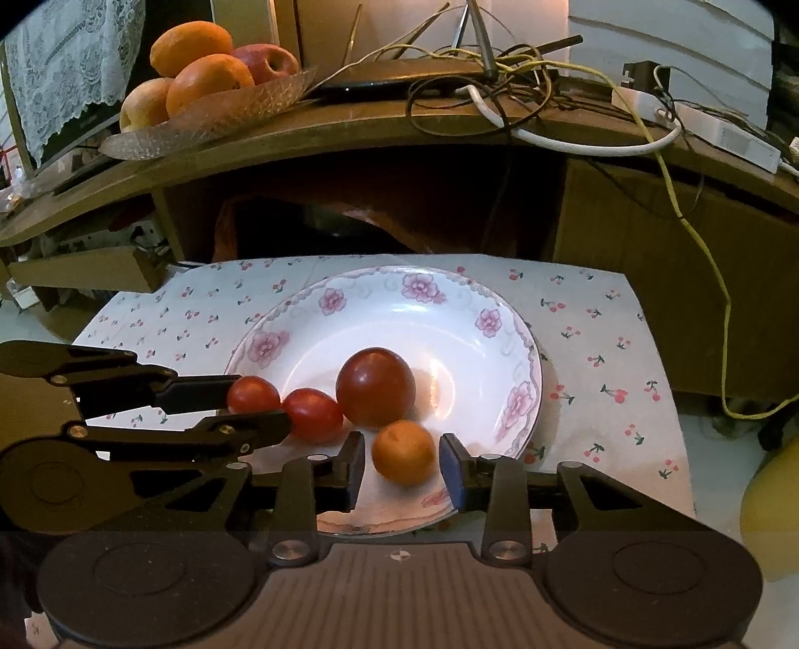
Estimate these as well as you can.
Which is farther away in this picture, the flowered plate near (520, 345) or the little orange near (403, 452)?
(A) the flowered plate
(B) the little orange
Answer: (A)
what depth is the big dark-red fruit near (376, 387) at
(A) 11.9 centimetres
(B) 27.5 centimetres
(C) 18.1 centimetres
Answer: (C)
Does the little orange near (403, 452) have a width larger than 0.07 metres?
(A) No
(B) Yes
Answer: (A)
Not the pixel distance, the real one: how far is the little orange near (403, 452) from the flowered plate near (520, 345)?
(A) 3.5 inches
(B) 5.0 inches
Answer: (A)
